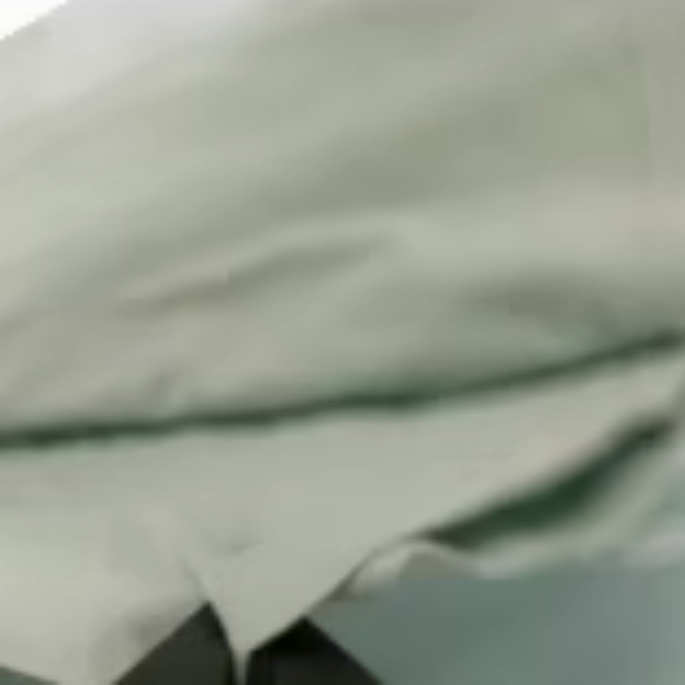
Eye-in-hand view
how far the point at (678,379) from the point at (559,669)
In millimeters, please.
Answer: roughly 90 mm
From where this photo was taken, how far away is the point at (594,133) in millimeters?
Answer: roughly 304 mm
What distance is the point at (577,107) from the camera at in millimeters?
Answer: roughly 305 mm
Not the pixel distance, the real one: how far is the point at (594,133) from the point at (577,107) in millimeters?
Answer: roughly 9 mm
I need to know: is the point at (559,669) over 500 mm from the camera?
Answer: nope
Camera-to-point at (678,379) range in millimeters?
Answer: roughly 290 mm
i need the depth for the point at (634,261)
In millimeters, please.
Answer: roughly 297 mm
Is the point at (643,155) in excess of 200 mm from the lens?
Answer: yep
